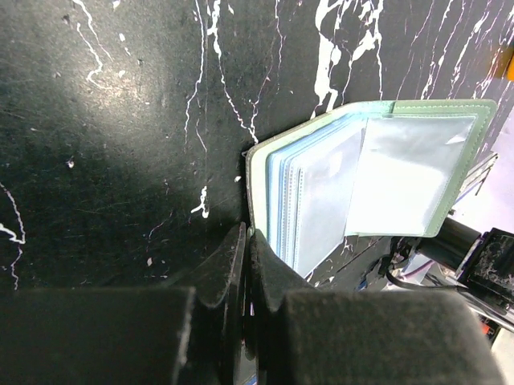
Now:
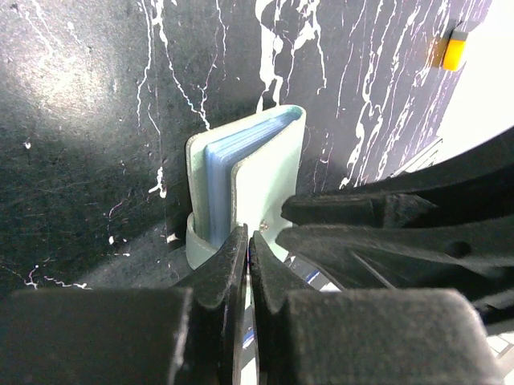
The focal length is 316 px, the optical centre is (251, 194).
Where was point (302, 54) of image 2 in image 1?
[360, 65]
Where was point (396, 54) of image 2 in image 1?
[458, 65]
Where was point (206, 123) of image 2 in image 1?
[254, 139]
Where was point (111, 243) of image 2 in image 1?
[149, 265]
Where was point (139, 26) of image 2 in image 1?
[193, 36]
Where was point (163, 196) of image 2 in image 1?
[205, 216]
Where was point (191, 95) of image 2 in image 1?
[242, 110]
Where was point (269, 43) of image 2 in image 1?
[327, 54]
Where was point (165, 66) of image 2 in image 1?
[217, 80]
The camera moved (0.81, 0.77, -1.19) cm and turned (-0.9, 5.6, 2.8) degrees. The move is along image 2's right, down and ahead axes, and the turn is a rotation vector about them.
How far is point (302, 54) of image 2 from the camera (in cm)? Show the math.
In image 1: (360, 65)
Lens distortion: small
With the camera's turn undone = (360, 65) rotated by (0.9, -5.6, -2.8) degrees = (321, 58)
Parallax in x = 321 − 302 = 19 px
Pixels from centre = 321 − 251 = 70 px
Depth = (focal length × move right − pixels from centre × move ahead) / parallax = (316 × 0.81 − 70 × (-1.19)) / 19 = (255.96 − (-83.3)) / 19 = 339.26 / 19 = 17.9 cm
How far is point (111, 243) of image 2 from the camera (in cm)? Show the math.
In image 1: (149, 265)
Lens distortion: small
With the camera's turn undone = (149, 265) rotated by (0.9, -5.6, -2.8) degrees = (118, 268)
Parallax in y = 268 − 243 = 25 px
Pixels from centre = 268 − 194 = 74 px
Depth = (focal length × move down − pixels from centre × move ahead) / parallax = (316 × 0.77 − 74 × (-1.19)) / 25 = (243.32 − (-88.06)) / 25 = 331.38 / 25 = 13.3 cm
